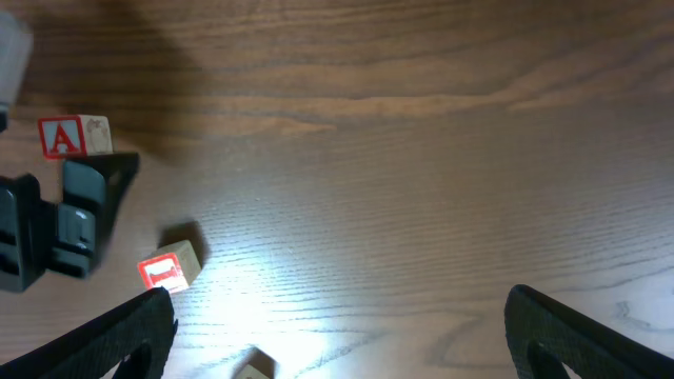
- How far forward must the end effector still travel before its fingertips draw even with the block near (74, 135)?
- 14.9 cm
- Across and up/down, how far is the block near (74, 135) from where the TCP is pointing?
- Left: 17.6 cm, up: 0.9 cm
